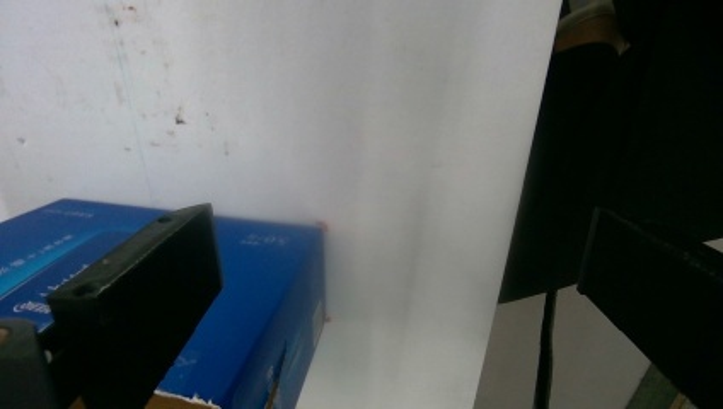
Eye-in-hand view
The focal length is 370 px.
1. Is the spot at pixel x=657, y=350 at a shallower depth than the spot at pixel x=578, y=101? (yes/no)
yes
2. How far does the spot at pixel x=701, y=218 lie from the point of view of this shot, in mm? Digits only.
340
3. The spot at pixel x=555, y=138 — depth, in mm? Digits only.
367
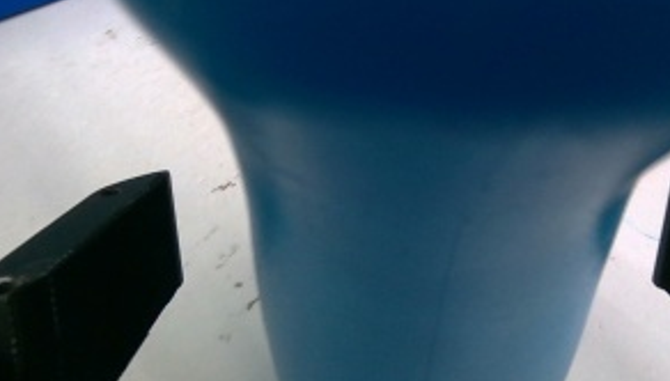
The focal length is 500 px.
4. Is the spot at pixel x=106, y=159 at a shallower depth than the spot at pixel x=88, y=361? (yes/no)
no
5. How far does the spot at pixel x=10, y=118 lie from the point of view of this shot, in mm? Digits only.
241
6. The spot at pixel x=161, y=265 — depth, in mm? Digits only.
90
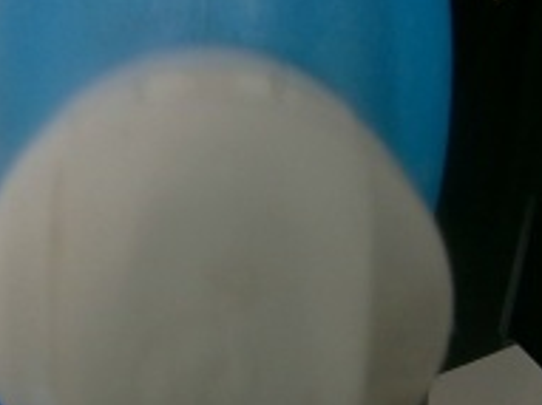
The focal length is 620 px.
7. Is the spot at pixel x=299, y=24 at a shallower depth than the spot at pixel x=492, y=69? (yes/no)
yes
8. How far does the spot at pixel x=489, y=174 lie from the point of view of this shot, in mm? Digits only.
410
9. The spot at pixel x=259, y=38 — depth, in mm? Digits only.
87
